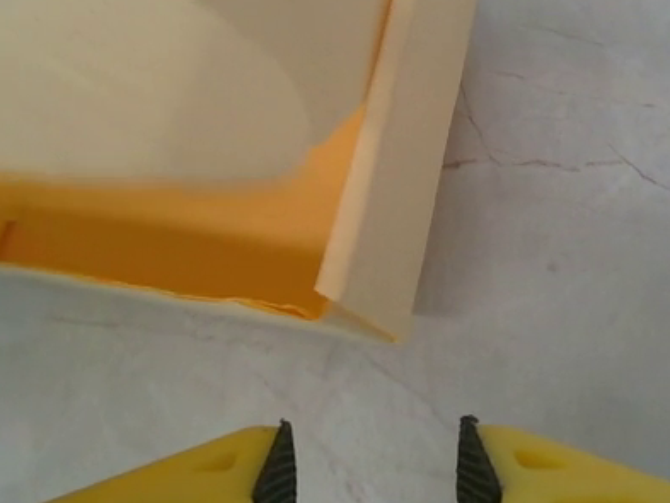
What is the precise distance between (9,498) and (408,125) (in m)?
0.163

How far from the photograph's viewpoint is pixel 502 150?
0.185 m

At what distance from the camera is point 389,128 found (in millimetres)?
135

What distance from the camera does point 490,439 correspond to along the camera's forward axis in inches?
3.29

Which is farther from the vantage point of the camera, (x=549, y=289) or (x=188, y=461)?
(x=549, y=289)

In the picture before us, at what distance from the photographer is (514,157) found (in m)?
0.183

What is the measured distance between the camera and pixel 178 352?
0.201 metres

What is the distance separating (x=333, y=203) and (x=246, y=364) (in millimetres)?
52

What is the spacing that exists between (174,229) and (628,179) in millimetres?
134

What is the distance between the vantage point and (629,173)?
172 mm

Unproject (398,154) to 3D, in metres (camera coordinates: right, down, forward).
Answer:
(0.013, -0.021, 0.141)

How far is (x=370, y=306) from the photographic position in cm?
14.0

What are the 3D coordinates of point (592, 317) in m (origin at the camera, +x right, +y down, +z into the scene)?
(0.065, 0.017, 0.166)

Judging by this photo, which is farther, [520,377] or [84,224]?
[84,224]

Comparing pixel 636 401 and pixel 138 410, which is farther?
pixel 138 410

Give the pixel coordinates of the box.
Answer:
[169,87]

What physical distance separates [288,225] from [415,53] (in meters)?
0.074

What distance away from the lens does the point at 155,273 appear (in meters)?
0.210
